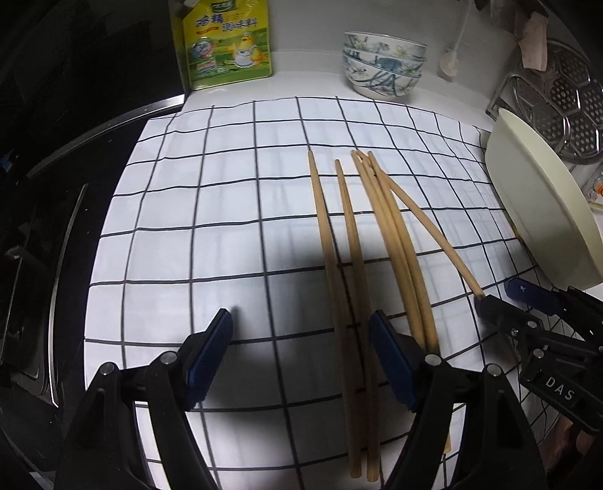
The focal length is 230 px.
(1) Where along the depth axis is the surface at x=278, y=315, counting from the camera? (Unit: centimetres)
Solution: About 13 centimetres
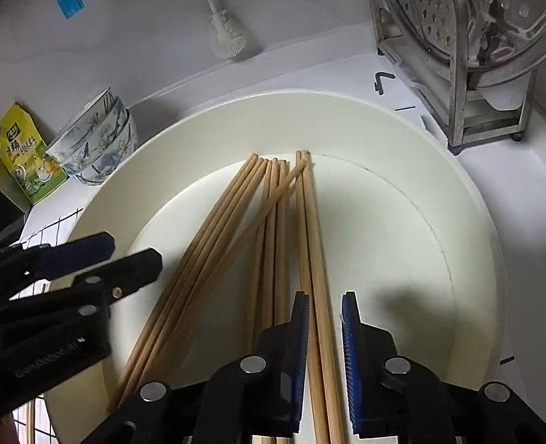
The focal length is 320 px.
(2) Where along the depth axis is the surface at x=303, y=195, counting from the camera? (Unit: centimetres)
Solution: About 23 centimetres
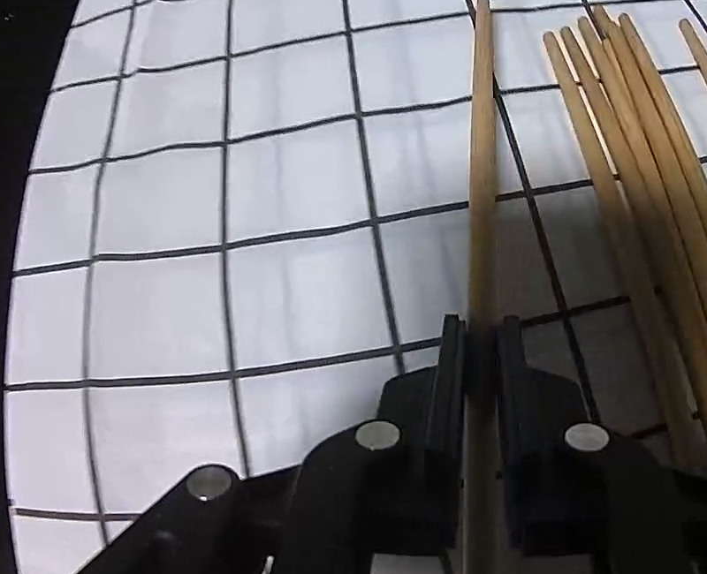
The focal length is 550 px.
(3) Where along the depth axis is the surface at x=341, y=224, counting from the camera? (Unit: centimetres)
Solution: About 16 centimetres
